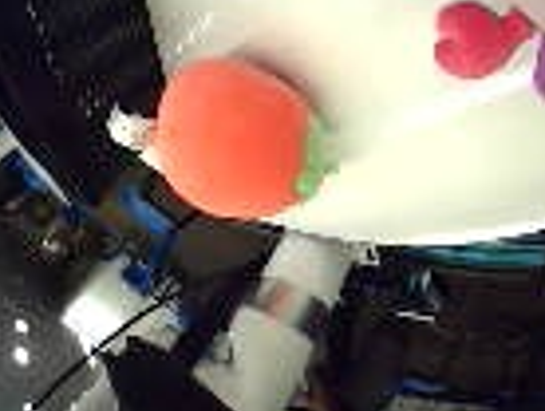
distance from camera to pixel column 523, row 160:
6 in
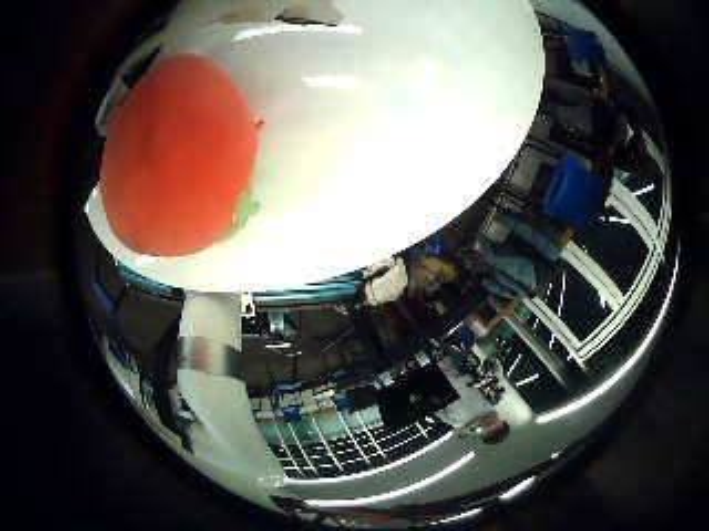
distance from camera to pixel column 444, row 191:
9 in
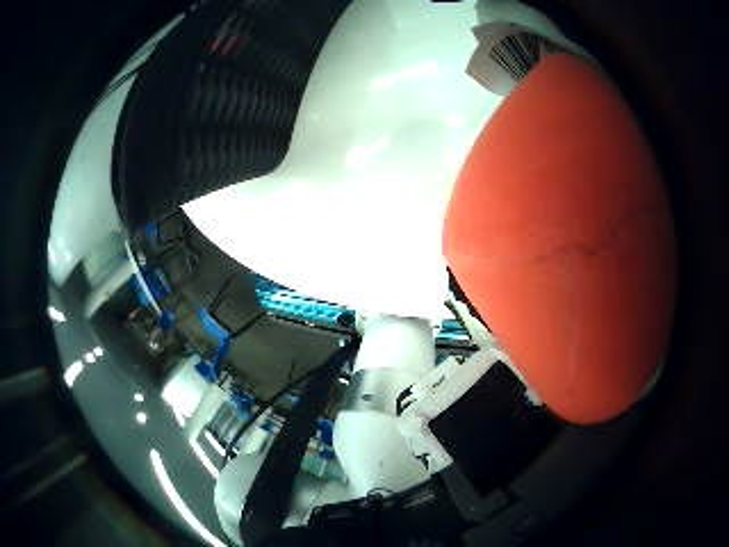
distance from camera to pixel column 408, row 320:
8 in
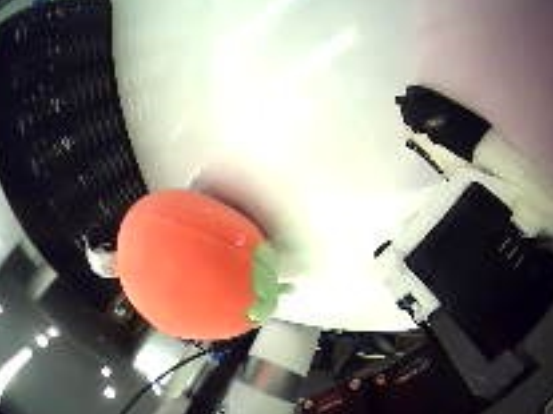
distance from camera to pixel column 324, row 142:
4 in
